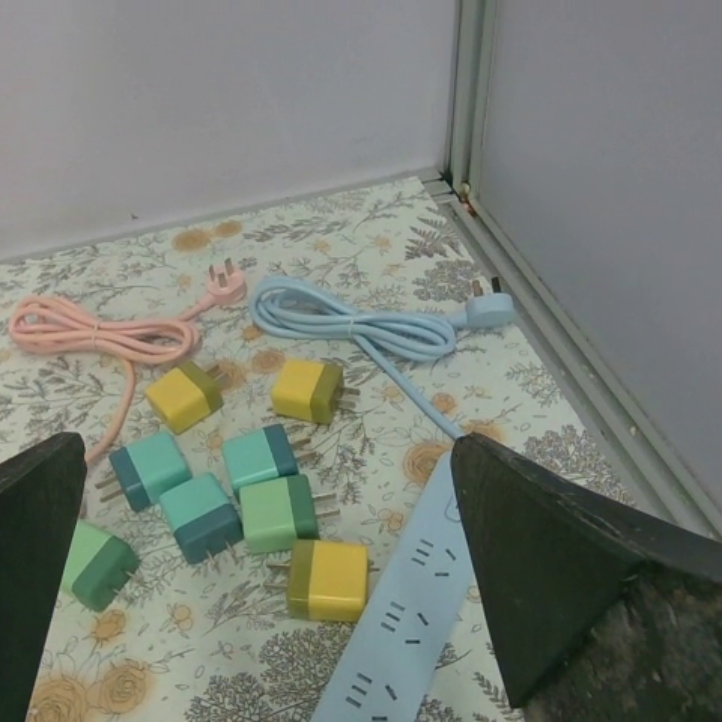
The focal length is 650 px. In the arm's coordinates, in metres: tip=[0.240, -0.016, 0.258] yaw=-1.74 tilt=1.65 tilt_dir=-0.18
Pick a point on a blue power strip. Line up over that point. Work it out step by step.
Blue power strip: pixel (411, 603)
Spot straight below the gripper: below the picture
Error right in the picture ≈ 0.046 m
Error up in the picture ≈ 0.063 m
Picture right, in the arm's axes = (cos(yaw), sin(yaw)) = (cos(-1.74), sin(-1.74)) = (-0.168, -0.986)
Picture up, in the arm's axes = (-sin(yaw), cos(yaw)) = (0.986, -0.168)
Move = error right · picture right + error up · picture up = 0.046 · (-0.168, -0.986) + 0.063 · (0.986, -0.168) = (0.054, -0.056) m
Target = tip + move = (0.240, -0.016) + (0.054, -0.056) = (0.294, -0.072) m
Length of the move = √(0.054² + (-0.056)²) = 0.078 m
Already lined up (within 0.02 m)? 0.078 ≥ 0.02, so no
